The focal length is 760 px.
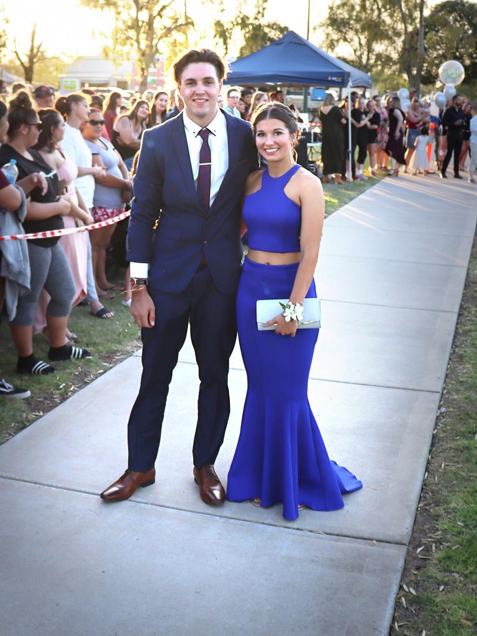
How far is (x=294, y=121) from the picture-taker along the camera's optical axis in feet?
11.3

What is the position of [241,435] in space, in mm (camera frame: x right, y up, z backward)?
(14, -576, -3713)

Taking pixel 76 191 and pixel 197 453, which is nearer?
pixel 197 453

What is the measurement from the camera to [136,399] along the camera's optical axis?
3.72m

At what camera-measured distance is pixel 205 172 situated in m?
3.42

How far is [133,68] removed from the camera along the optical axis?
36312 millimetres

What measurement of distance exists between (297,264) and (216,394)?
2.53ft

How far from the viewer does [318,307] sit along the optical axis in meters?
3.43

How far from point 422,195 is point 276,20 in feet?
187

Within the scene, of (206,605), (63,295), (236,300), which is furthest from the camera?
(63,295)

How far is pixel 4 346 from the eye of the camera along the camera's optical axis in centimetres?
603

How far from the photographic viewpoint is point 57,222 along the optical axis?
559 centimetres

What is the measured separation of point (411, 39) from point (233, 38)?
15.8 m

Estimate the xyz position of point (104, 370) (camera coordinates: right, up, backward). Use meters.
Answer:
(-0.99, -0.39, -5.59)

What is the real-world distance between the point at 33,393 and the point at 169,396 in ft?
3.00

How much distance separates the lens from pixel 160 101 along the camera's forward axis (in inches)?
385

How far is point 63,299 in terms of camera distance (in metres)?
5.66

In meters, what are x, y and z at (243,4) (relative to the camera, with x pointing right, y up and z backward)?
(0.27, 15.94, -38.53)

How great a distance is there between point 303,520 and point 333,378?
200 centimetres

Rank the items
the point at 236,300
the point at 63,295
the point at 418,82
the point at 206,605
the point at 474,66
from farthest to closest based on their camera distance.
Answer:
the point at 474,66
the point at 418,82
the point at 63,295
the point at 236,300
the point at 206,605

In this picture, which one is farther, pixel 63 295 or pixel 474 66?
pixel 474 66

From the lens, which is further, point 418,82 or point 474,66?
point 474,66

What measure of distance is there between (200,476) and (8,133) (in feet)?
9.28
